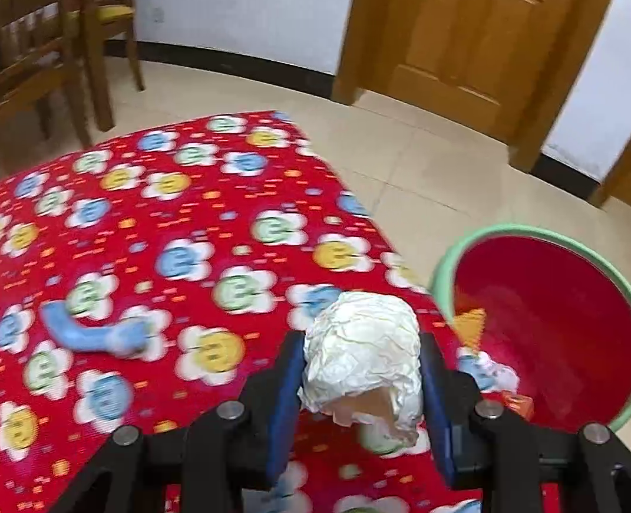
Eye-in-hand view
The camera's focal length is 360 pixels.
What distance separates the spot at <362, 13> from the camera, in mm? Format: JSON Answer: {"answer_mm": 1238}
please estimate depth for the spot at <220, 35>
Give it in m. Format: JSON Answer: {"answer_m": 1.557}
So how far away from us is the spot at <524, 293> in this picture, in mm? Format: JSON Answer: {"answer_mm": 400}
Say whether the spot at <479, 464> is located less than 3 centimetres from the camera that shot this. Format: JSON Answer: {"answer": false}
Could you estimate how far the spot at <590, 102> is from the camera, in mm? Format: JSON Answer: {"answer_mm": 1064}
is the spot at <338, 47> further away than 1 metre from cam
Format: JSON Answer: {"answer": true}
